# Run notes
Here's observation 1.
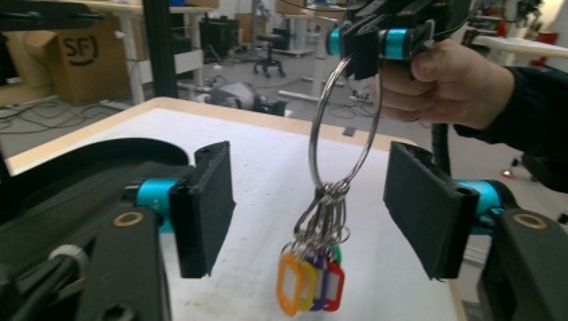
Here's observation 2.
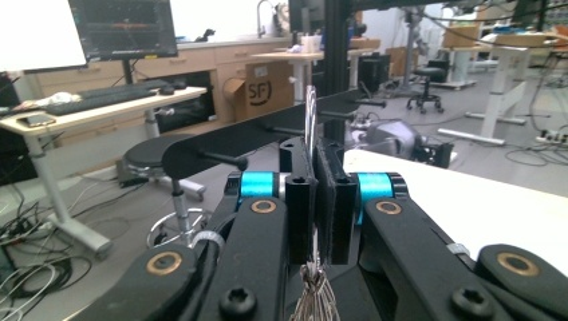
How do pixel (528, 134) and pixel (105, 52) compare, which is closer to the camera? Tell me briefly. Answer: Going with pixel (105, 52).
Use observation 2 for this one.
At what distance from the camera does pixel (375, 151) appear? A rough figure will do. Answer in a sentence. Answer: I'd estimate 188 cm.
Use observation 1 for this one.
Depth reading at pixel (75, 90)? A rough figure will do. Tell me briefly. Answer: About 210 cm from the camera.
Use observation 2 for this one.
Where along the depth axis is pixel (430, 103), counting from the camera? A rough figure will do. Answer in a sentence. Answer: It's 332 cm away.
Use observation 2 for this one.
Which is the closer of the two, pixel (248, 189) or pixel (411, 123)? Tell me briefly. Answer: Closer: pixel (248, 189)
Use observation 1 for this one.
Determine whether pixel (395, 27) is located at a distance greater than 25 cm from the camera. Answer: No.
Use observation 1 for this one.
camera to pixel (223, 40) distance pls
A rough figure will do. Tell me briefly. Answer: Around 348 cm.
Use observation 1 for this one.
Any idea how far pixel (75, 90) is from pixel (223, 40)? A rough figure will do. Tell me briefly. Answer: Roughly 183 cm.
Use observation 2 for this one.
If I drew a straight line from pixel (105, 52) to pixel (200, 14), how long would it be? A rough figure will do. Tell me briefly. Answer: Around 147 cm.
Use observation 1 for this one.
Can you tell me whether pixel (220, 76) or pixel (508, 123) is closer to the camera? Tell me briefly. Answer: Pixel (508, 123).
